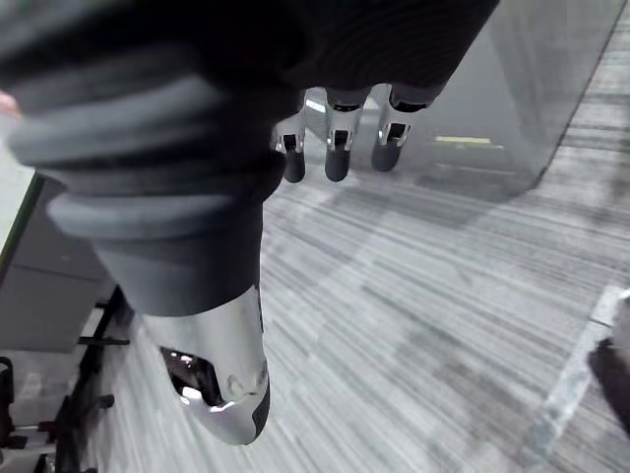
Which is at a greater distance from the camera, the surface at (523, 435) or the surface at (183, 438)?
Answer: The surface at (183, 438).
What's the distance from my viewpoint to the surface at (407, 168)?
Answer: 739 millimeters.
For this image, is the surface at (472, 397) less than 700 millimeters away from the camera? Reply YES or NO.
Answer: YES.
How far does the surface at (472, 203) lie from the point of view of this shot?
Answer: 607 millimeters.
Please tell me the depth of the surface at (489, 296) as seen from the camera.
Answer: 540 millimeters.
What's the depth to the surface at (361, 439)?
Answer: 620 millimeters.
